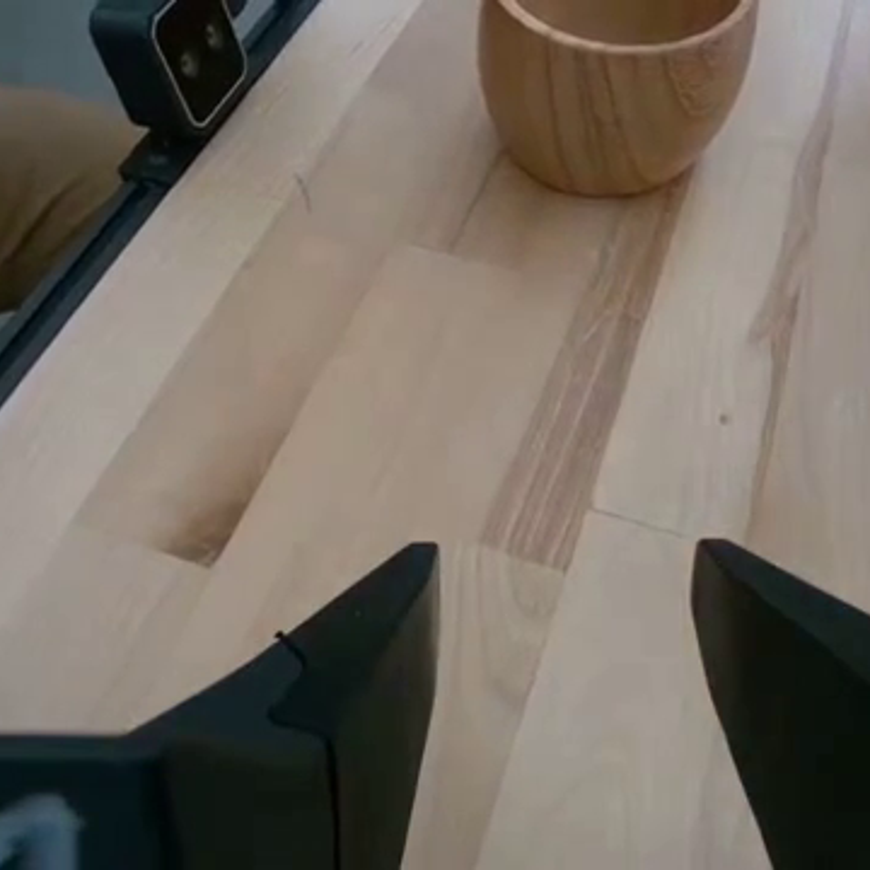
(1) Tell me how far the end effector's fingertips are from the wooden cup at (x=612, y=73).
a. 0.323 m
b. 0.107 m
c. 0.061 m
d. 0.186 m
Solution: d
